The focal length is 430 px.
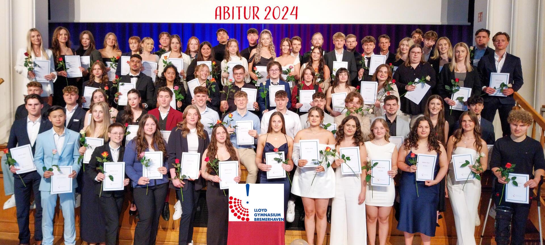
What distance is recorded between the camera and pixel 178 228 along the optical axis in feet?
16.6

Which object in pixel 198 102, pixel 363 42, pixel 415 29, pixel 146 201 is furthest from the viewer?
pixel 415 29

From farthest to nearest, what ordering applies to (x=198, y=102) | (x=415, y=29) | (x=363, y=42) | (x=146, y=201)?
(x=415, y=29) > (x=363, y=42) > (x=198, y=102) > (x=146, y=201)

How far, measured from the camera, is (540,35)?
6297 millimetres

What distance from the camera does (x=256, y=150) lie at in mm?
5164

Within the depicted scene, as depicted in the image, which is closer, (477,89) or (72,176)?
(72,176)

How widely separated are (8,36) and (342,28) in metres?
6.26

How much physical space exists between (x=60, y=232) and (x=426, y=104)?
15.3 ft

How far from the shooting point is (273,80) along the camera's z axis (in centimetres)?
575

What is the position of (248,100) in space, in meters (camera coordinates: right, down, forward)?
(-0.31, -0.29, 5.59)

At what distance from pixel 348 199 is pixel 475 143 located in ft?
4.84

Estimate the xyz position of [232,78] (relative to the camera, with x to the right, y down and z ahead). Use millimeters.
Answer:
(-572, -638, 6164)

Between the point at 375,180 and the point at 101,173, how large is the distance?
9.31 ft

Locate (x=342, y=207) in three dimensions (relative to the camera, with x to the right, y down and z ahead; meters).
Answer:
(0.74, 0.91, 4.54)

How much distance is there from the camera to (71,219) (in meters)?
4.71

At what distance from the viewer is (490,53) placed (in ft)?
19.0

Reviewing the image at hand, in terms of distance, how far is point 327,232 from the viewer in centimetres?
501

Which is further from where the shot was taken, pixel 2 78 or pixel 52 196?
pixel 2 78

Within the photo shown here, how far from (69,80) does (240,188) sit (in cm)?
357

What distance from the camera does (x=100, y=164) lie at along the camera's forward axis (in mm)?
4480

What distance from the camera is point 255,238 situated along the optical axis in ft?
14.0

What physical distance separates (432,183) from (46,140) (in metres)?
4.15

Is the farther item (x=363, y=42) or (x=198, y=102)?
(x=363, y=42)
